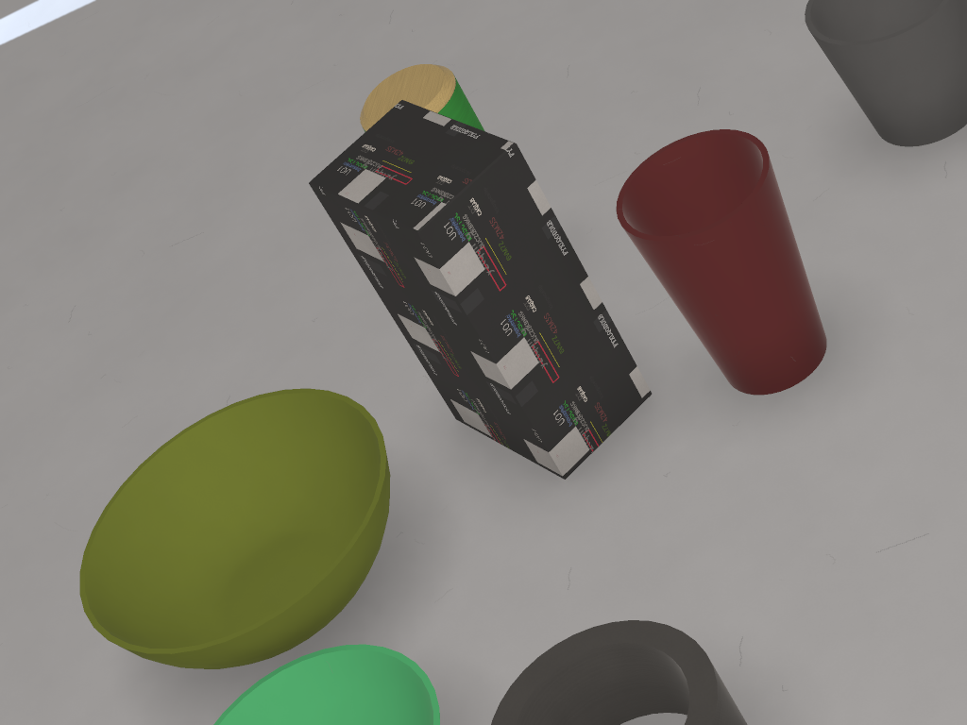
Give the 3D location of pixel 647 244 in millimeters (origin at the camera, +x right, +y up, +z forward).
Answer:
(73, 53, 1015)

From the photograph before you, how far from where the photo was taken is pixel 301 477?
1154 millimetres

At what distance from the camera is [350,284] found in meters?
1.289

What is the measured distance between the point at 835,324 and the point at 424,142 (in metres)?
0.217

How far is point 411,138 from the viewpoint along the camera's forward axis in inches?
41.42

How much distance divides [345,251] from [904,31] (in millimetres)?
367

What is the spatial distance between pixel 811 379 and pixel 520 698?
0.233 m

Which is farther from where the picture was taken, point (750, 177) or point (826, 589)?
point (750, 177)

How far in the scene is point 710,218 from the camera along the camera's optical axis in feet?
3.531

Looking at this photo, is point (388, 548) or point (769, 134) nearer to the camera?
point (388, 548)

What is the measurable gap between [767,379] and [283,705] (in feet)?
0.885

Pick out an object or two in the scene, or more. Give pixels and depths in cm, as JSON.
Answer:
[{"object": "cup", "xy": [727, 259], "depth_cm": 101.2}, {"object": "bowl", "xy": [241, 532], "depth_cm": 115.8}]

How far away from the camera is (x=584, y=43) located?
1364mm

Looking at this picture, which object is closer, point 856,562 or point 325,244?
point 856,562

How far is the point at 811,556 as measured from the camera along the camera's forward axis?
0.992m

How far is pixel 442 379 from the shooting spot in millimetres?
1129

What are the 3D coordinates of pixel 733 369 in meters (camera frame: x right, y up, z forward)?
(0.117, -0.003, 1.071)

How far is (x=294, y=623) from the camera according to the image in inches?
40.81
